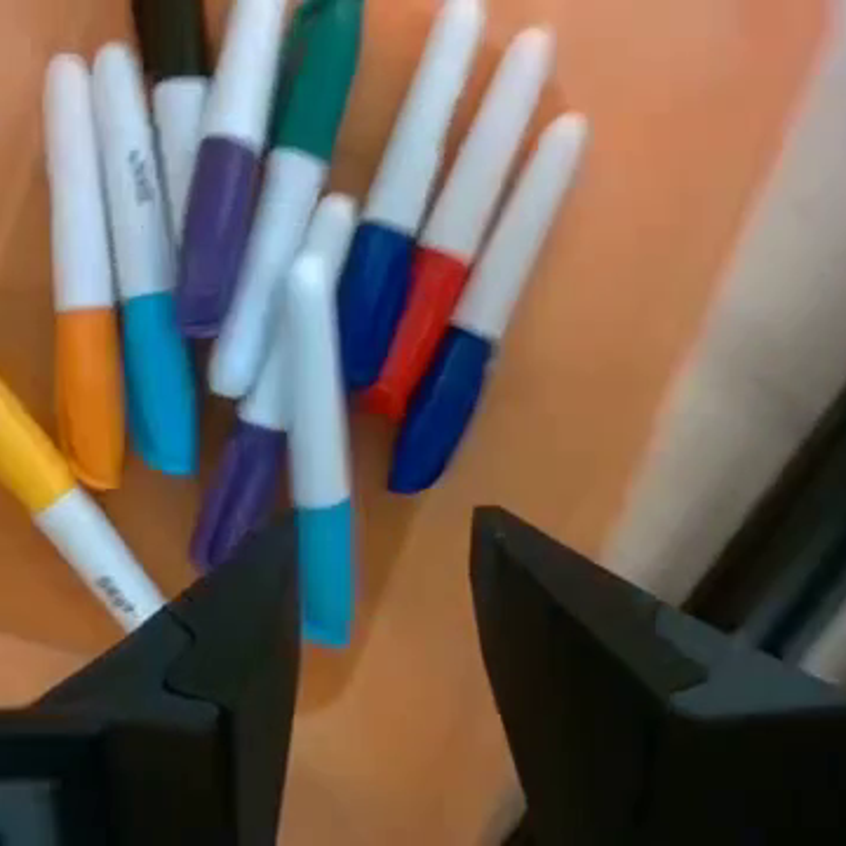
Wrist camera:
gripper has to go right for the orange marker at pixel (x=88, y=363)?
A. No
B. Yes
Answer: A
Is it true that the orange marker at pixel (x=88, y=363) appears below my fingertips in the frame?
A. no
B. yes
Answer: A
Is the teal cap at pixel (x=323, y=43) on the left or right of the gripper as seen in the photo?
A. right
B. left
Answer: B
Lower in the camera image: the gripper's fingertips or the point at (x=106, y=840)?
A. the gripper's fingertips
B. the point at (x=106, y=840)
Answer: B
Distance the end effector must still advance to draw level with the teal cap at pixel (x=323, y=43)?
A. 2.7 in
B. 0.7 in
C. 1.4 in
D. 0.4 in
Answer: A
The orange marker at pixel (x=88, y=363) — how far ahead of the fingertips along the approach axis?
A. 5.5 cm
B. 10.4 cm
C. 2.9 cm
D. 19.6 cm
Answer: A
